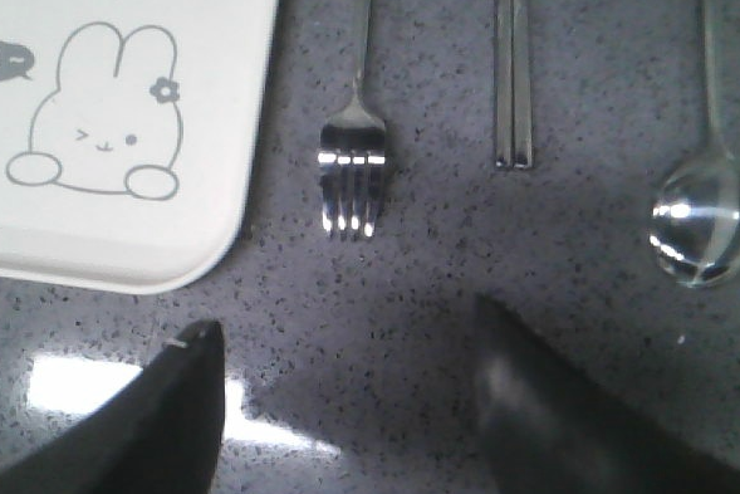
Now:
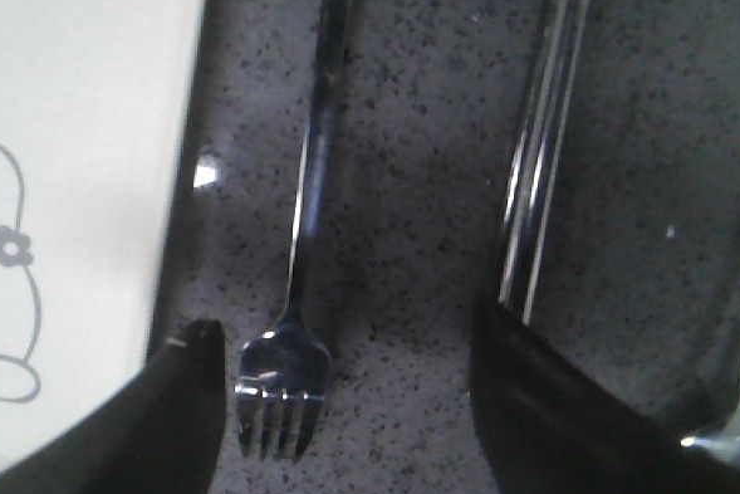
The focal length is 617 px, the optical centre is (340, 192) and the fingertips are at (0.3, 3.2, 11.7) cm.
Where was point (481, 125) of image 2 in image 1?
out of view
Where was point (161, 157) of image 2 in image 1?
[263, 24]
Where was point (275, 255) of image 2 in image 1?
[341, 87]
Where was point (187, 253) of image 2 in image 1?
[280, 90]
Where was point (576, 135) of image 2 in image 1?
out of view
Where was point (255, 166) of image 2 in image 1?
[324, 30]
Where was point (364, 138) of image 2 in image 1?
[395, 7]
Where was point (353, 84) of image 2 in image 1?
out of view
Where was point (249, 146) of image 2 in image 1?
[319, 18]
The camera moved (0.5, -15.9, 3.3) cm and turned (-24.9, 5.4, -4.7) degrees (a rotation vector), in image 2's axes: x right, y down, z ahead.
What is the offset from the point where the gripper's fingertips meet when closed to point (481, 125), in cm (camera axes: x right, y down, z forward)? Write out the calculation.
Match in image 1: out of view, so can't triangulate
Depth ~ 16.7 cm
Right of the camera = (x - centre x) * depth / focal length = (481 - 340) * 16.7 / 617 = 3.8 cm
Down from the camera = (y - centre y) * depth / focal length = (125 - 192) * 16.7 / 617 = -1.8 cm
From the fingertips = (right, down, depth) - fingertips = (3.8, -1.8, 16.7) - (0.3, 3.2, 11.7) = (3.5, -5.0, 5.0) cm
If I closed now, would that point be between the fingertips? no
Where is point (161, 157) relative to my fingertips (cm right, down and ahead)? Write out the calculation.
Match in image 1: (263, 24)
Lens distortion: small
With the camera's turn undone = (263, 24) rotated by (24.9, -5.4, 4.7) degrees = (205, -346)
Disparity in y = -346 - 157 = -503 px
Pixels from centre = -346 - 192 = -538 px
Depth = (focal length * move down - pixels from centre * move ahead) / disparity = (617 * (-15.9) - (-538) * 3.3) / (-503) = (-9810.3 - (-1775.4)) / (-503) = -8034.9 / (-503) = 16.0 cm
Right of the camera = (x - centre x) * depth / focal length = (161 - 340) * 16.0 / 617 = -4.6 cm
Down from the camera = (y - centre y) * depth / focal length = (157 - 192) * 16.0 / 617 = -0.9 cm
From the fingertips = (right, down, depth) - fingertips = (-4.6, -0.9, 16.0) - (0.3, 3.2, 11.7) = (-4.9, -4.1, 4.3) cm
If I closed now, would that point be between the fingertips? no
